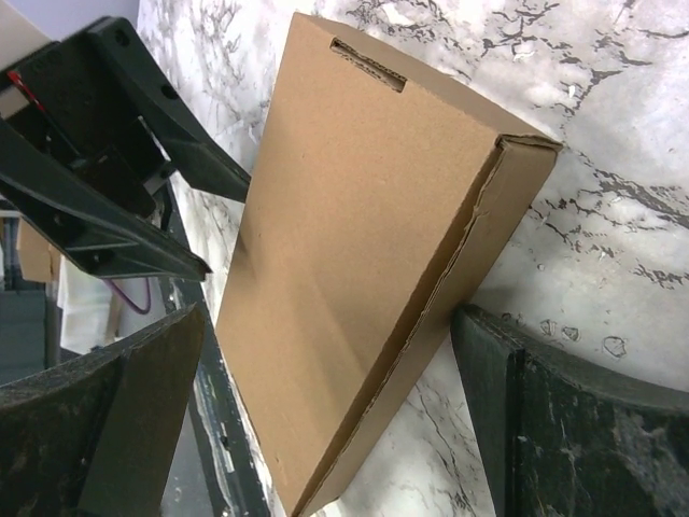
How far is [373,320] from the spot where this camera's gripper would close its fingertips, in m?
0.02

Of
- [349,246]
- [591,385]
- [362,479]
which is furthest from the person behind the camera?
[362,479]

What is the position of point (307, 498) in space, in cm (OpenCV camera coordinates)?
(-1.8, 11.0, 19.5)

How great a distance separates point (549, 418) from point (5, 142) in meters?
0.23

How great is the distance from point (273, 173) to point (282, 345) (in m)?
0.08

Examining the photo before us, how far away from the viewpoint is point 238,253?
237 millimetres

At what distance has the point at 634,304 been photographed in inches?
4.29

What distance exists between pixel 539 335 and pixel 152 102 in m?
0.22

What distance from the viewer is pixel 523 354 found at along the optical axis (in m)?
0.10

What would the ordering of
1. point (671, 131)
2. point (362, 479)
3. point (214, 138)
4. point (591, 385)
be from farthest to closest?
point (214, 138) > point (362, 479) > point (671, 131) > point (591, 385)

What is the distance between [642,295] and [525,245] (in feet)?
0.12

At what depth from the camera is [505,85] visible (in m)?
0.14

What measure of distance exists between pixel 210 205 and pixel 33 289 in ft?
7.41

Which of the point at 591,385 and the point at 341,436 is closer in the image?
the point at 591,385

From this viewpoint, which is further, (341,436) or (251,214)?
(251,214)

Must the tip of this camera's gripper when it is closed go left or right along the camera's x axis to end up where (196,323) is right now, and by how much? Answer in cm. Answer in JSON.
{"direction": "left", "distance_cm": 4.3}

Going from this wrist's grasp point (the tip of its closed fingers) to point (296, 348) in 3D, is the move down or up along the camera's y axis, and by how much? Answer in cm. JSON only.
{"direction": "down", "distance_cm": 2.1}

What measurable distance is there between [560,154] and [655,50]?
0.03m

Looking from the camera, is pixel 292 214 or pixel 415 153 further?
pixel 292 214

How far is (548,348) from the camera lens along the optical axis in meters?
0.10

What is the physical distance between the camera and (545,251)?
128 millimetres

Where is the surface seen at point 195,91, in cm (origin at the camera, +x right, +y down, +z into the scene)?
(-14.7, -16.5, 41.0)

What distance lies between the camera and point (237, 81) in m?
0.32

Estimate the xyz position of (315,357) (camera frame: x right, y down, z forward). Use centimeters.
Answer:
(-1.3, 4.0, 17.5)

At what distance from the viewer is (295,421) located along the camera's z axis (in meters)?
0.19

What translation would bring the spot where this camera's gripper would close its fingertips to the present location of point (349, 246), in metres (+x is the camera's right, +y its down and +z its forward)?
(0.008, -0.023, 0.003)

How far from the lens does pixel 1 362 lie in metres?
1.80
